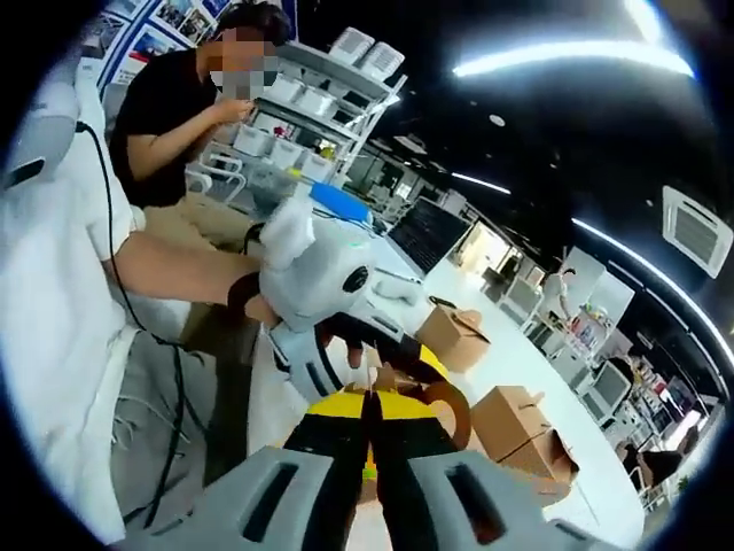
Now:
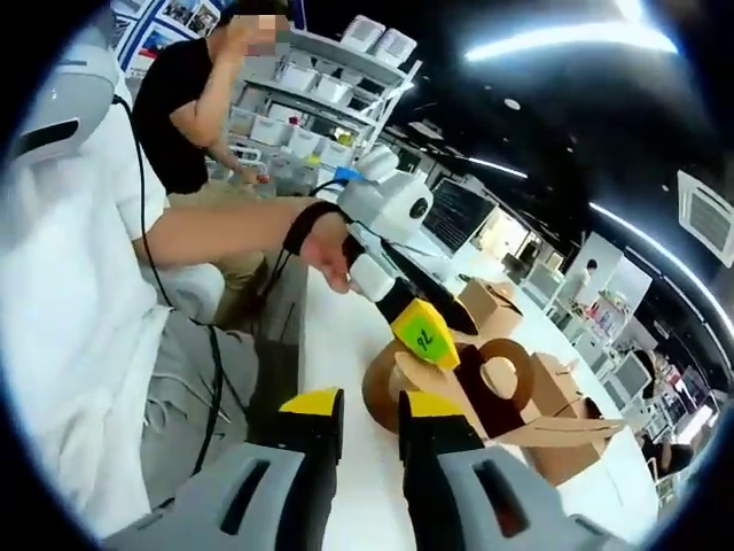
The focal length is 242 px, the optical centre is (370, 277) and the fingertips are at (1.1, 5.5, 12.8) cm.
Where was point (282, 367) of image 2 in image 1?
[239, 389]
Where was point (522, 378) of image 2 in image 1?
[462, 422]
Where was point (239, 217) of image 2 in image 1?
[195, 261]
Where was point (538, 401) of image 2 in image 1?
[488, 441]
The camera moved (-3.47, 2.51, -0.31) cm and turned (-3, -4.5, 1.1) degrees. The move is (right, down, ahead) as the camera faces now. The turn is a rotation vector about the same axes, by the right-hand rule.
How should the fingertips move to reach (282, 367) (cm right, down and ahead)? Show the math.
In image 1: (239, 389)
Lens distortion: too large to triangulate
Depth ~ 29.7 cm
Right of the camera ~ -12.0 cm
Down from the camera ~ 12.3 cm
Offset = (right, down, depth) - fingertips = (-12.0, 12.3, 29.7) - (1.1, 5.5, 12.8) = (-13.1, 6.8, 16.9) cm
Between the fingers? no
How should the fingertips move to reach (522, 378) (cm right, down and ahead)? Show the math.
In image 1: (462, 422)
Lens distortion: too large to triangulate
Depth ~ 15.5 cm
Right of the camera ~ 12.2 cm
Down from the camera ~ 8.2 cm
Offset = (right, down, depth) - fingertips = (12.2, 8.2, 15.5) - (1.1, 5.5, 12.8) = (11.1, 2.7, 2.7) cm
Between the fingers? no
